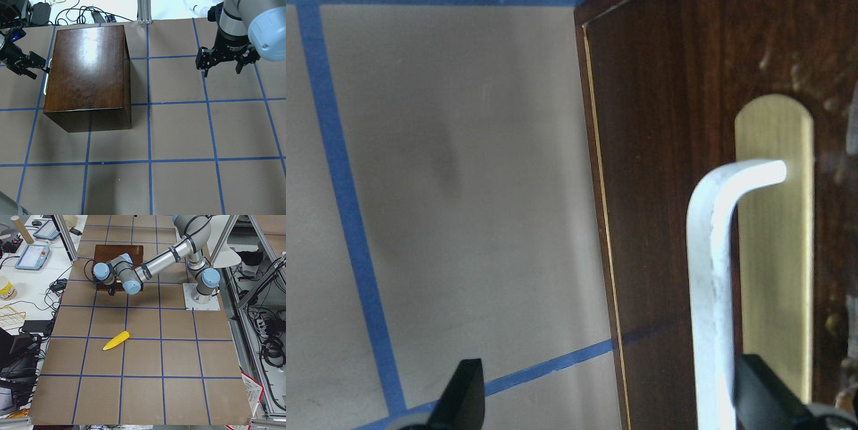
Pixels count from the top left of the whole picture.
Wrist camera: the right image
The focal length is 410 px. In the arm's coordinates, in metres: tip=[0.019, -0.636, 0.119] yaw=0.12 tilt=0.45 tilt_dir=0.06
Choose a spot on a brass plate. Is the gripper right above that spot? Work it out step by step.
Brass plate: pixel (773, 268)
Going straight down, the gripper lands at: (513, 282)
Gap right in the image ≈ 0.047 m
Gap up in the image ≈ 0.040 m
Image right, in the arm's axes = (cos(yaw), sin(yaw)) = (cos(0.12), sin(0.12)) = (0.993, 0.120)
Image up, in the arm's axes = (-sin(yaw), cos(yaw)) = (-0.120, 0.993)
Move = gap right × image right + gap up × image up = 0.047 × (0.993, 0.120) + 0.040 × (-0.120, 0.993) = (0.042, 0.045) m
Goal = tip + move = (0.019, -0.636) + (0.042, 0.045) = (0.061, -0.591) m
Length of the move = √(0.042² + 0.045²) = 0.062 m
Lined up (within 0.02 m)? 0.062 ≥ 0.02, so no
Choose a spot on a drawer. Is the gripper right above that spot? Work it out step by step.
Drawer: pixel (661, 224)
Going straight down, the gripper lands at: (513, 282)
Gap right in the image ≈ 0.058 m
Gap up in the image ≈ 0.044 m
Image right, in the arm's axes = (cos(yaw), sin(yaw)) = (cos(0.12), sin(0.12)) = (0.993, 0.120)
Image up, in the arm's axes = (-sin(yaw), cos(yaw)) = (-0.120, 0.993)
Move = gap right × image right + gap up × image up = 0.058 × (0.993, 0.120) + 0.044 × (-0.120, 0.993) = (0.052, 0.051) m
Goal = tip + move = (0.019, -0.636) + (0.052, 0.051) = (0.071, -0.585) m
Length of the move = √(0.052² + 0.051²) = 0.073 m
Lined up (within 0.02 m)? 0.073 ≥ 0.02, so no
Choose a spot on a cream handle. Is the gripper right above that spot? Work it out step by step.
Cream handle: pixel (710, 296)
Going straight down, the gripper lands at: (513, 282)
Gap right in the image ≈ 0.020 m
Gap up in the image ≈ 0.035 m, ignoring height (the point only appears below the landing spot because of the viewpoint)
Image right, in the arm's axes = (cos(yaw), sin(yaw)) = (cos(0.12), sin(0.12)) = (0.993, 0.120)
Image up, in the arm's axes = (-sin(yaw), cos(yaw)) = (-0.120, 0.993)
Move = gap right × image right + gap up × image up = 0.020 × (0.993, 0.120) + 0.035 × (-0.120, 0.993) = (0.016, 0.037) m
Goal = tip + move = (0.019, -0.636) + (0.016, 0.037) = (0.035, -0.599) m
Length of the move = √(0.016² + 0.037²) = 0.040 m
Lined up (within 0.02 m)? 0.040 ≥ 0.02, so no
